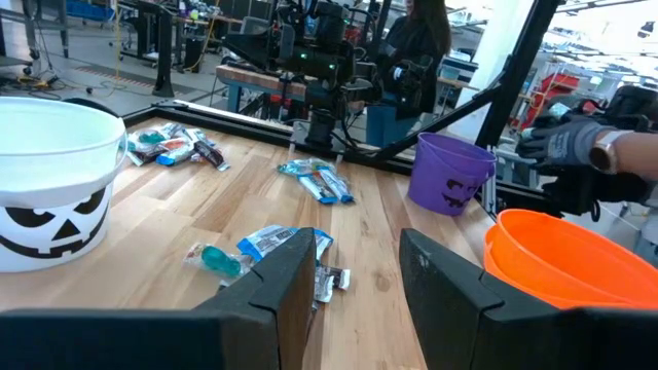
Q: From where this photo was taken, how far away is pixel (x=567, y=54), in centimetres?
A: Around 429.2 centimetres.
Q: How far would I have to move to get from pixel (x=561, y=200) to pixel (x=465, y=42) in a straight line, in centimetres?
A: They're about 474.8 centimetres apart.
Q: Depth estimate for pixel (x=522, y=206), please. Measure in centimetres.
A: Depth: 79.0 centimetres.
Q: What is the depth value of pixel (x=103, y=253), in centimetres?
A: Pixel (x=103, y=253) sits about 32.6 centimetres away.
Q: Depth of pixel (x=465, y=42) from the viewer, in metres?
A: Close to 4.790 metres.
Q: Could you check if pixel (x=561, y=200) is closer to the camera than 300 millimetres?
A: nope
